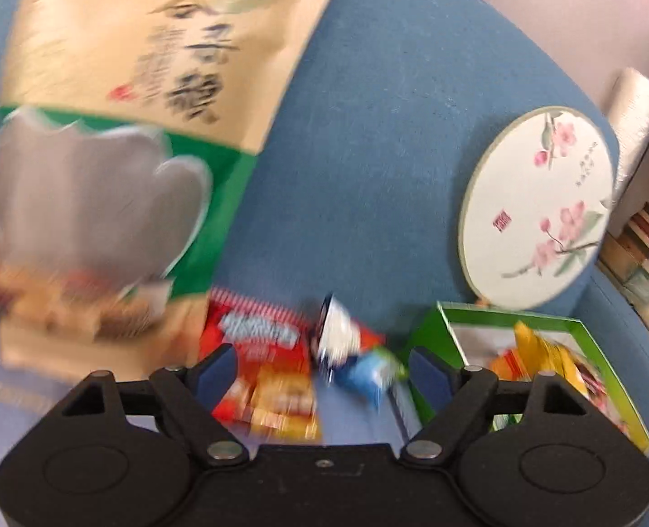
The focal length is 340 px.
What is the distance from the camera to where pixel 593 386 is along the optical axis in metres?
0.248

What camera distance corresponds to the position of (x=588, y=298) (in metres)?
0.346

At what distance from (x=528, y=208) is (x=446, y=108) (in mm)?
110

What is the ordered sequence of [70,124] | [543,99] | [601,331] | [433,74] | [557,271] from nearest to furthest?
[70,124] < [433,74] < [543,99] < [557,271] < [601,331]

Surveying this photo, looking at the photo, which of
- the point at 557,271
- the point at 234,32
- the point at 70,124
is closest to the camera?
the point at 70,124

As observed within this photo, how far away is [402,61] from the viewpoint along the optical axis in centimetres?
19.7

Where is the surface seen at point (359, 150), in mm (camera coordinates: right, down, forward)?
(23, -74, 212)

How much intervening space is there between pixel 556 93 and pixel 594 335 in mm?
298

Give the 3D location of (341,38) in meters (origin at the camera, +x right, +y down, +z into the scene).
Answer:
(0.011, -0.144, 0.181)

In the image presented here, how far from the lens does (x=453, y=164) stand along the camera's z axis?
0.763 feet

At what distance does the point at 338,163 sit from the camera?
21.2 centimetres

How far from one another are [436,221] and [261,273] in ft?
0.448

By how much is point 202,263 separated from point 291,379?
0.089 metres

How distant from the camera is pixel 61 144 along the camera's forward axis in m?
0.107

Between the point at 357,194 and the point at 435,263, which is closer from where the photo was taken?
the point at 357,194

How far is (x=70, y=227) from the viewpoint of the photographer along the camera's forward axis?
0.404 ft

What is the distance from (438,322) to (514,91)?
0.207m

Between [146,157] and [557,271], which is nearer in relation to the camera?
[146,157]

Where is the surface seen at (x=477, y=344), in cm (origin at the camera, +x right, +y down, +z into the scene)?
(14.6, 7.6, 29.1)

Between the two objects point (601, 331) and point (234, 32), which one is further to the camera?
point (601, 331)

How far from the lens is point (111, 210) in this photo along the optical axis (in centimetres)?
13.1

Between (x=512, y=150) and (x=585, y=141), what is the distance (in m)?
0.091

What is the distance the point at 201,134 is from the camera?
0.143 m
